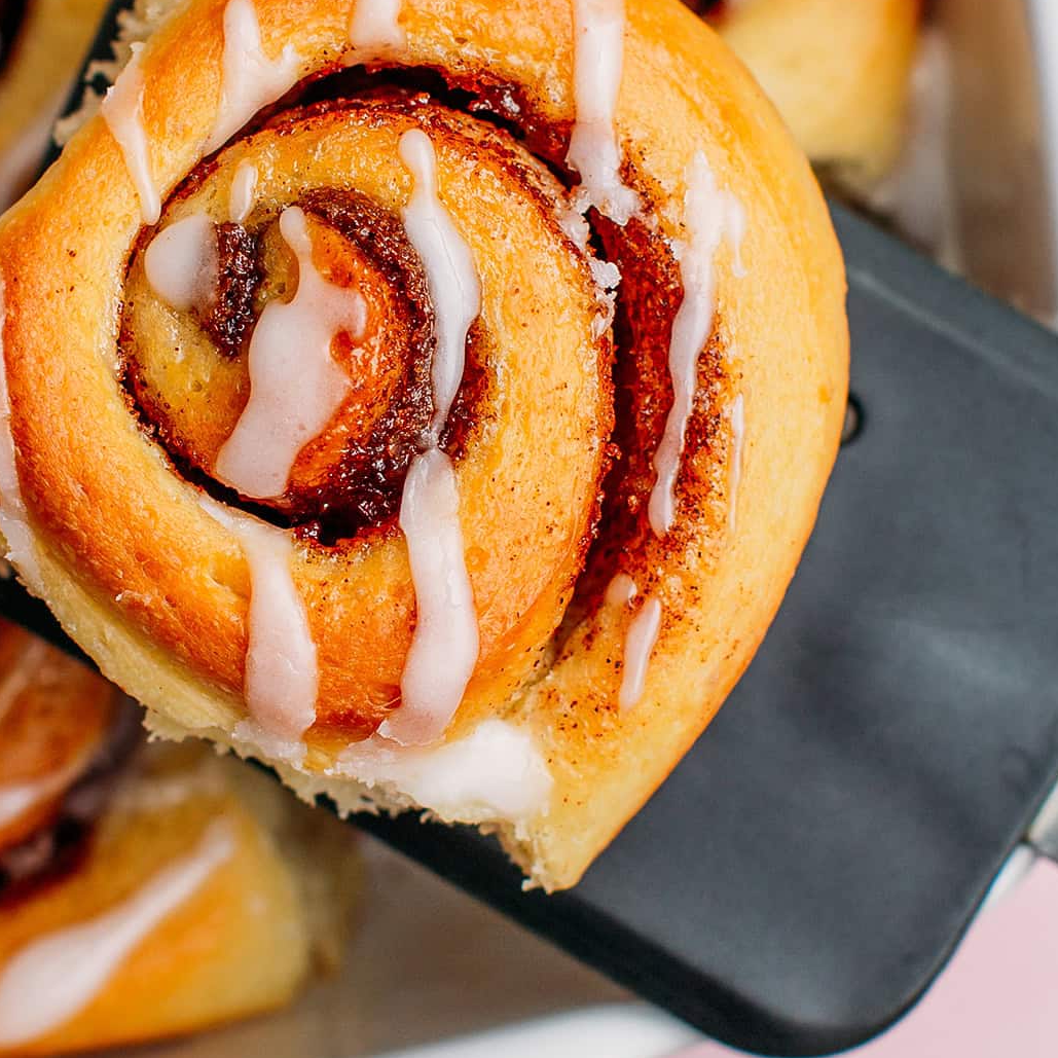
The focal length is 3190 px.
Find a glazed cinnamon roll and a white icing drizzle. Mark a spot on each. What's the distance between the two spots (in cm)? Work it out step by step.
Glazed cinnamon roll: pixel (401, 347), depth ≈ 26.9 cm
White icing drizzle: pixel (694, 322), depth ≈ 27.4 cm
Difference in the image plane ≈ 2.5 cm
Depth difference = 27.4 - 26.9 = 0.5 cm
Distance = sqrt(difference in the image plane^2 + depth difference^2) = sqrt(2.5^2 + 0.5^2) = 2.5 cm
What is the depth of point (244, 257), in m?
0.269
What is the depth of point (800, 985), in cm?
30.9
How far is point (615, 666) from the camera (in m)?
0.278
